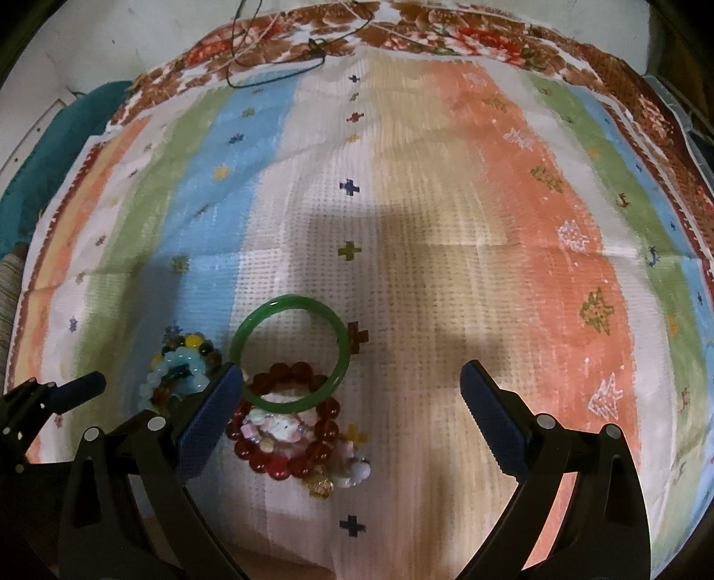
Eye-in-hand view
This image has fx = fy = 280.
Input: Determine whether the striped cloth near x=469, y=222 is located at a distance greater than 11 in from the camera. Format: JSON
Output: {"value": false}
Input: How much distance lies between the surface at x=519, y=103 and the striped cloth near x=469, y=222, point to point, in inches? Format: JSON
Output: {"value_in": 10.8}
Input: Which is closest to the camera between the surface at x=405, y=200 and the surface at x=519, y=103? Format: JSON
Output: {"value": "surface at x=405, y=200"}
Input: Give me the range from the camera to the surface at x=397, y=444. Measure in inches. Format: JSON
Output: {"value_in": 5.3}
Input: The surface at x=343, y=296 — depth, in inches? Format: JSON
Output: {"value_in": 6.8}
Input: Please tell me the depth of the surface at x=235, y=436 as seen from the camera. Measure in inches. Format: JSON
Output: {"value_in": 5.5}
